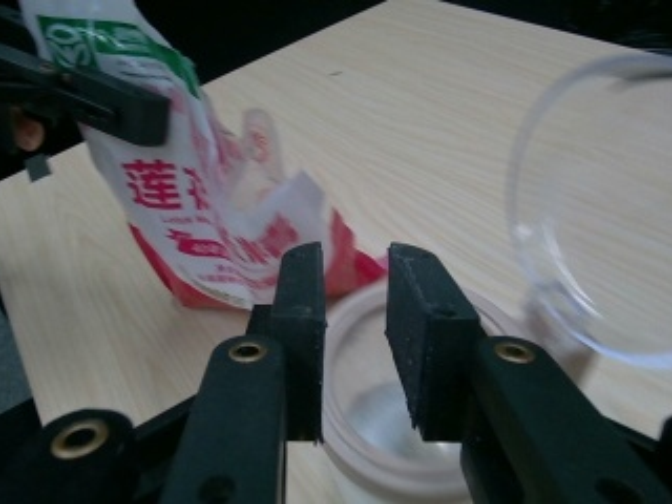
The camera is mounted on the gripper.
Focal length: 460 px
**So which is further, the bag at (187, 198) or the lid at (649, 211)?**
The lid.

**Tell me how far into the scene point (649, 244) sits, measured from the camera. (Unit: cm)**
29.8 cm.

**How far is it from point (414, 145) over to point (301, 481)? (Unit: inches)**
11.0 in.

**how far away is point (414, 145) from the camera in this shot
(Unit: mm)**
395 mm.

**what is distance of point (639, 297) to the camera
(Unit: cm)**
27.3 cm.

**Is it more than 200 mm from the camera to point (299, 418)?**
No.

